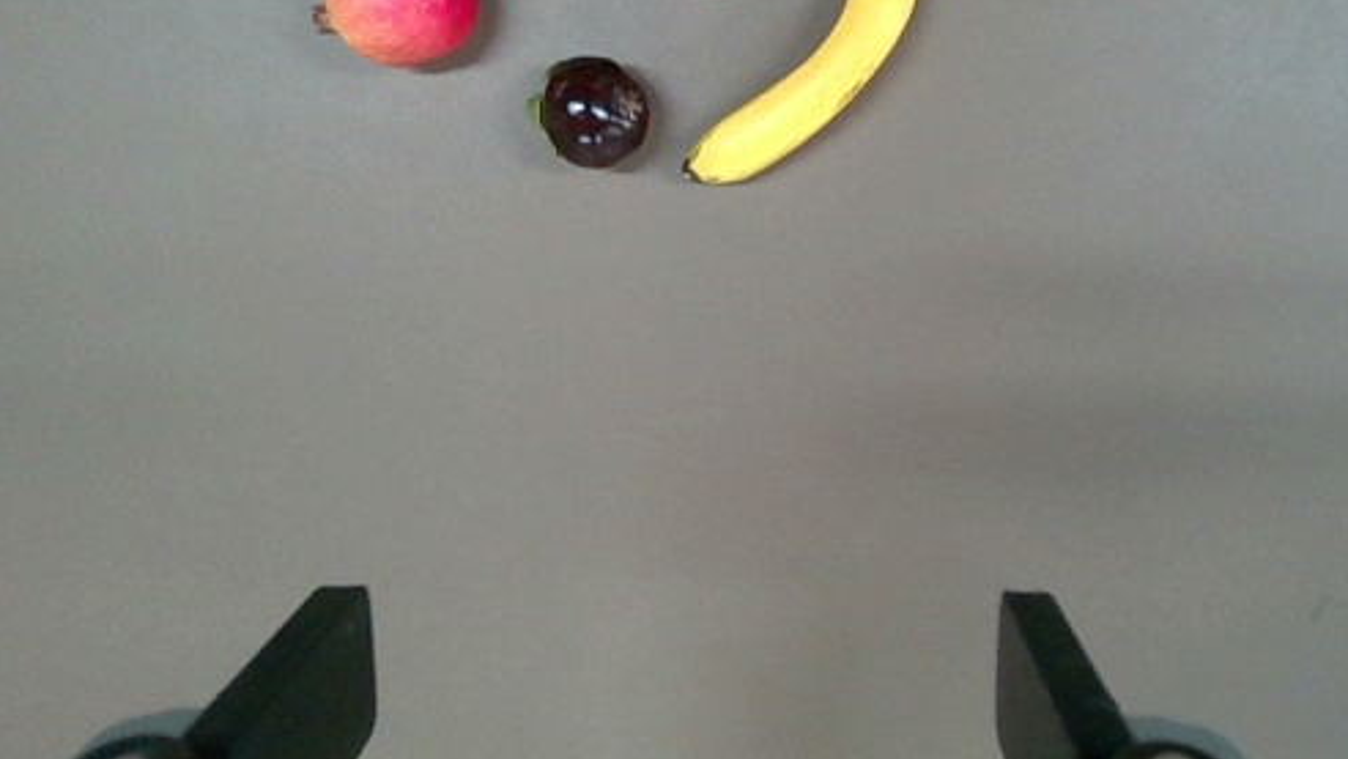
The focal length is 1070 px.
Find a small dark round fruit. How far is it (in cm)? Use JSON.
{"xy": [593, 110], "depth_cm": 56.6}
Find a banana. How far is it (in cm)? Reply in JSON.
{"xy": [752, 138], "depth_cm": 57.8}
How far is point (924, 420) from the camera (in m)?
0.630
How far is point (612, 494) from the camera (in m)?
0.641
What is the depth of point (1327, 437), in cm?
62.5
